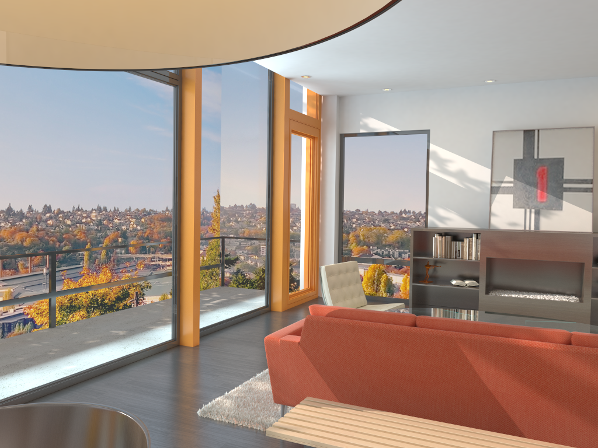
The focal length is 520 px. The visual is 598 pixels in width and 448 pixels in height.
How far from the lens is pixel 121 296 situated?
15.0 feet

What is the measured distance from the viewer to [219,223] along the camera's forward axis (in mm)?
5938

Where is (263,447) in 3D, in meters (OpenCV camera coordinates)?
(-0.22, 1.37, 3.10)

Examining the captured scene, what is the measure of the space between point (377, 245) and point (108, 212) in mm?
4557

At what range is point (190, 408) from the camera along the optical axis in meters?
3.68

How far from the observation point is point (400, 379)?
288 cm

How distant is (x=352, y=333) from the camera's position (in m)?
2.95

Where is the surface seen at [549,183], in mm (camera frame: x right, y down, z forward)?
(3208, -461, 6624)

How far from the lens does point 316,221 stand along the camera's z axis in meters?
8.00

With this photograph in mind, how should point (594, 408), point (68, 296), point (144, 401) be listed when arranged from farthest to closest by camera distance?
point (68, 296) > point (144, 401) > point (594, 408)

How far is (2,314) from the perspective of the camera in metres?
3.58

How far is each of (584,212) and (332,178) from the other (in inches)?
136

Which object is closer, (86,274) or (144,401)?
(144,401)

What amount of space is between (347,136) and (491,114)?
2.13m

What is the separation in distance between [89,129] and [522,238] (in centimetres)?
506

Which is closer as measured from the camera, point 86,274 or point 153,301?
point 86,274

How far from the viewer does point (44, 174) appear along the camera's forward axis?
3.85 metres

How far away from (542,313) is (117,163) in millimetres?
5161

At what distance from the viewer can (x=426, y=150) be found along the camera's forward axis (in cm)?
762

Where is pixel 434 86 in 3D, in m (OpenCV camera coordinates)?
(1.91, -1.88, 7.30)

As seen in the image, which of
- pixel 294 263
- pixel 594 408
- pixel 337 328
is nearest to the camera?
pixel 594 408

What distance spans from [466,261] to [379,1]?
670 cm

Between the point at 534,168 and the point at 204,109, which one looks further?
the point at 534,168
